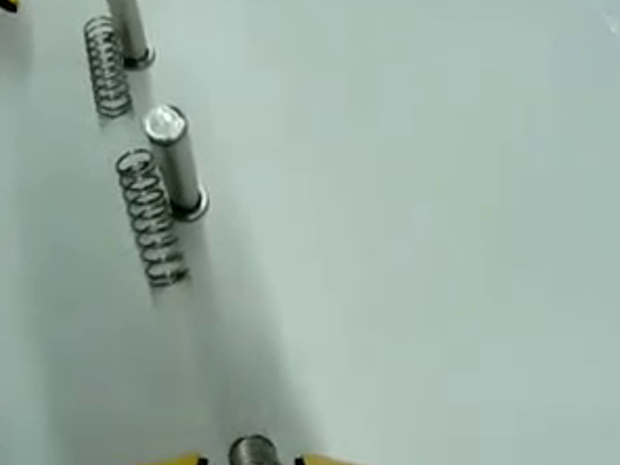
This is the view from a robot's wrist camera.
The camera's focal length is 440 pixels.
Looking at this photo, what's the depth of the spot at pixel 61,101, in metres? It's about 0.169 metres away.
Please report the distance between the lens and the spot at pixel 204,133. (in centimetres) 17.5 centimetres, roughly.
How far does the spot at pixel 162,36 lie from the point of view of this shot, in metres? Around 0.188 metres.
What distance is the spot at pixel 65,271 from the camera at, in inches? Its depth is about 5.8 inches.
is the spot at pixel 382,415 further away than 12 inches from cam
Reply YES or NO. NO
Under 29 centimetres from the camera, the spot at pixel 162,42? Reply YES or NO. YES
